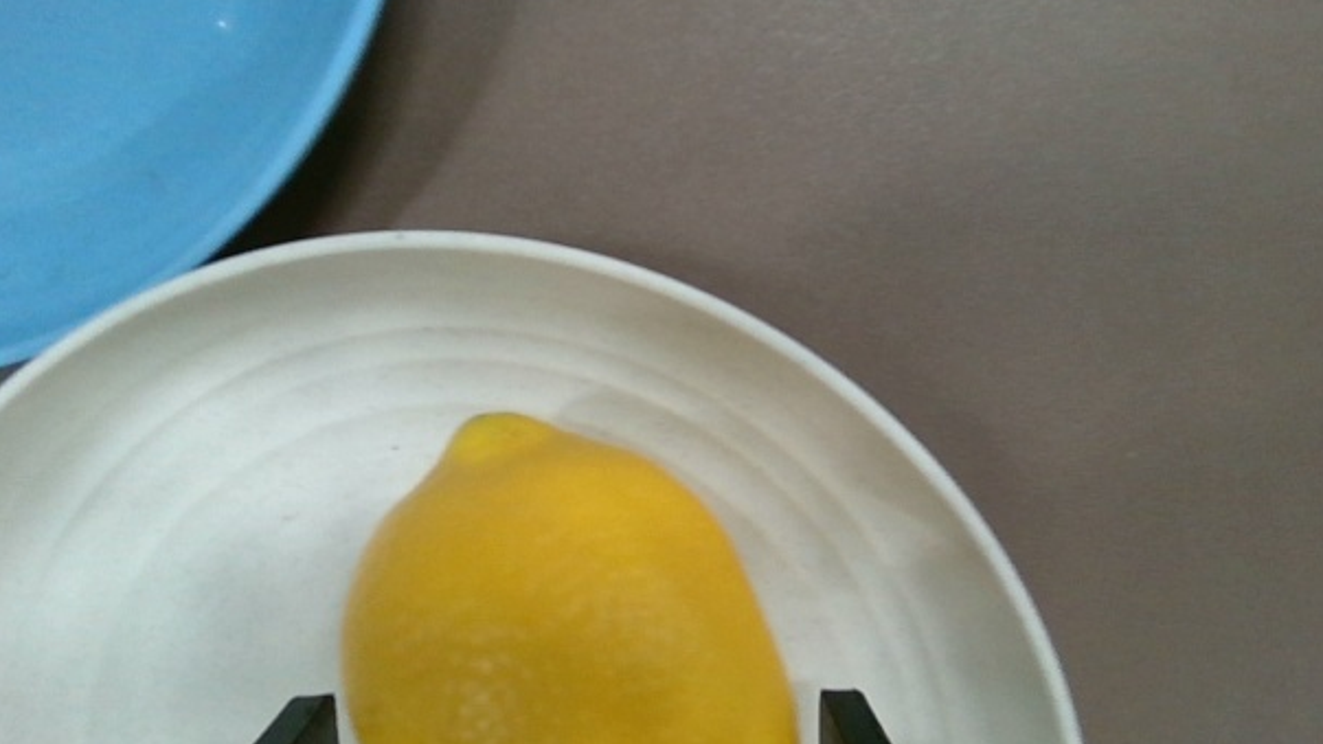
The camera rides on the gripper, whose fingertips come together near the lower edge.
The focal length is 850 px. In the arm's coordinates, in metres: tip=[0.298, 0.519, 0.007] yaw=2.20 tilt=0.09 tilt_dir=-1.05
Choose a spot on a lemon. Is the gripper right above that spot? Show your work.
Lemon: at (573, 709)
Going straight down, the gripper lands at: (579, 709)
Offset right in the picture ~ 0.006 m
Offset up in the picture ~ 0.019 m
Picture right, in the arm's axes = (cos(yaw), sin(yaw)) = (cos(2.20), sin(2.20)) = (-0.589, 0.808)
Picture up, in the arm's axes = (-sin(yaw), cos(yaw)) = (-0.808, -0.589)
Move = offset right * picture right + offset up * picture up = 0.006 * (-0.589, 0.808) + 0.019 * (-0.808, -0.589) = (-0.019, -0.006) m
Goal = tip + move = (0.298, 0.519) + (-0.019, -0.006) = (0.279, 0.513) m
Length of the move = sqrt((-0.019)**2 + (-0.006)**2) = 0.01992 m
Lined up (within 0.02 m)? 0.01992 < 0.02, so yes
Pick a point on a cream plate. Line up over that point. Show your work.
Cream plate: at (154, 508)
Going straight down, the gripper lands at: (579, 709)
Offset right in the picture ~ -0.078 m
Offset up in the picture ~ 0.041 m
Picture right, in the arm's axes = (cos(yaw), sin(yaw)) = (cos(2.20), sin(2.20)) = (-0.589, 0.808)
Picture up, in the arm's axes = (-sin(yaw), cos(yaw)) = (-0.808, -0.589)
Move = offset right * picture right + offset up * picture up = -0.078 * (-0.589, 0.808) + 0.041 * (-0.808, -0.589) = (0.013, -0.087) m
Goal = tip + move = (0.298, 0.519) + (0.013, -0.087) = (0.311, 0.432) m
Length of the move = sqrt(0.013**2 + (-0.087)**2) = 0.088 m
Lined up before moving (within 0.02 m)? 0.088 >= 0.02, so no
